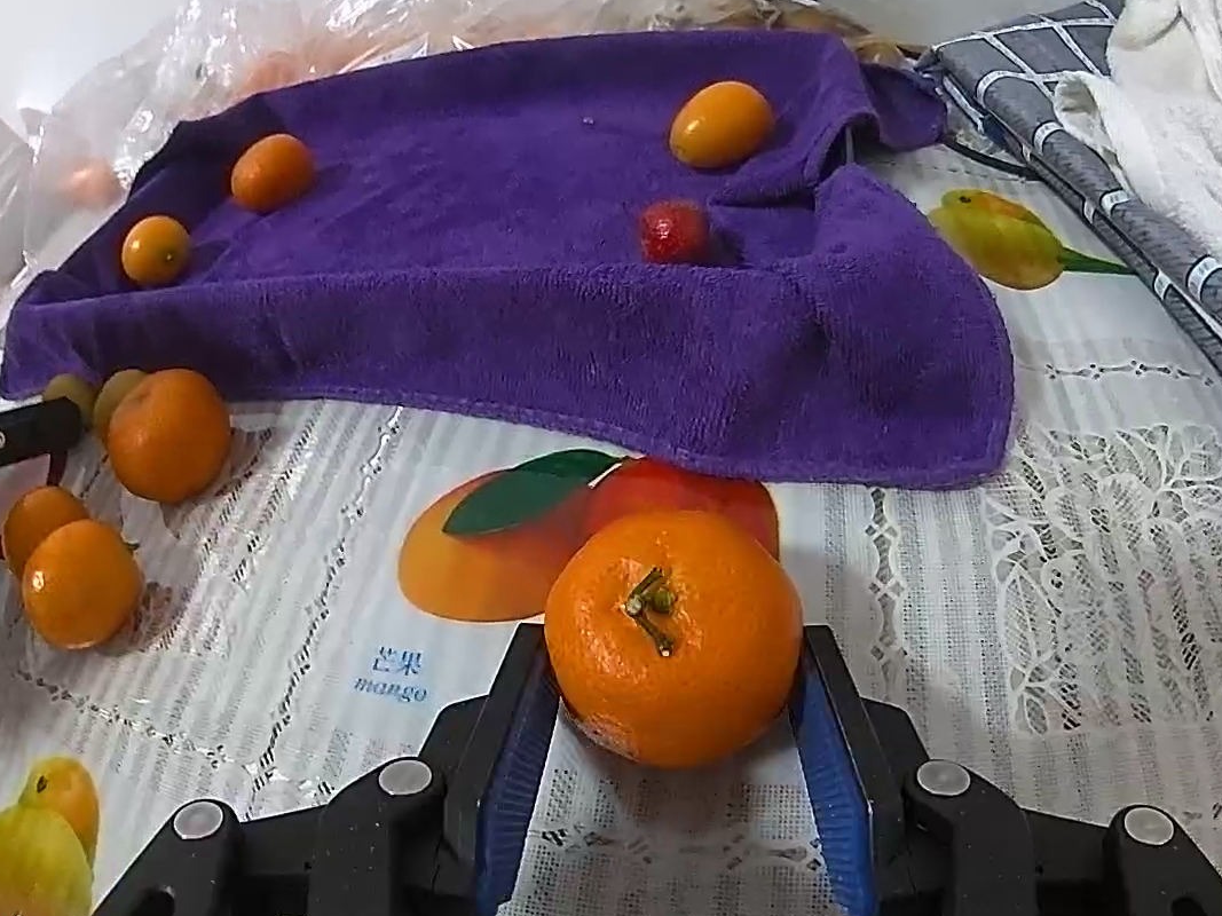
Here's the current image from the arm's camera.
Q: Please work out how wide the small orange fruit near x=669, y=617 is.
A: 3.8 cm
